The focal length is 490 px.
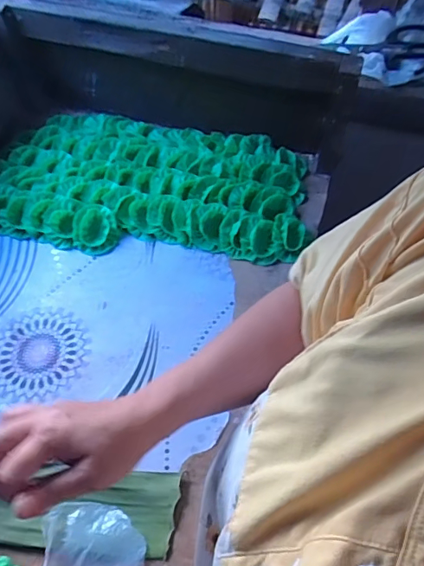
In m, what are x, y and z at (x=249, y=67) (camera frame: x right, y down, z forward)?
(0.052, -0.298, 0.684)

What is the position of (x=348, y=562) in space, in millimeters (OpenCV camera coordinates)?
(62, 127, 214)

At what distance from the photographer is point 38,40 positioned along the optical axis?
0.751m

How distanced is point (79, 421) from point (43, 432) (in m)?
0.024

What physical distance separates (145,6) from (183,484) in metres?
0.759

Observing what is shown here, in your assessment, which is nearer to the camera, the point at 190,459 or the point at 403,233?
the point at 403,233

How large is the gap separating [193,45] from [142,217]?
243 mm

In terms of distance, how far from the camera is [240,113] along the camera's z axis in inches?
31.00

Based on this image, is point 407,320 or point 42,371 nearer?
point 407,320

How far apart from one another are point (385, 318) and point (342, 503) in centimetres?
9.8

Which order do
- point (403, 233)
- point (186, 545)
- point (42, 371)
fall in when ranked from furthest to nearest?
point (42, 371), point (186, 545), point (403, 233)

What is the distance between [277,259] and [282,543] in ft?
1.543

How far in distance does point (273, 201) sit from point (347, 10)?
13.61 inches

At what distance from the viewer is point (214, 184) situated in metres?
0.737

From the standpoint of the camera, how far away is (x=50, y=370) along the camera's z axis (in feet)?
2.029

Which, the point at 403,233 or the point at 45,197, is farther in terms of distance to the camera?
the point at 45,197

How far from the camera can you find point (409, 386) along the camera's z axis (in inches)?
9.03

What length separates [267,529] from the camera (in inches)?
10.70

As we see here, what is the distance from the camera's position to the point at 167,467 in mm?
552

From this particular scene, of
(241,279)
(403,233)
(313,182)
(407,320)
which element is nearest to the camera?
(407,320)

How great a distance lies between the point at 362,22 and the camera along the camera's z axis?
74.3 centimetres

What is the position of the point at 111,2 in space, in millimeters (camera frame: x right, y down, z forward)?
(-173, -482, 861)

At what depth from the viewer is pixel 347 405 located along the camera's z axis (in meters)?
0.255
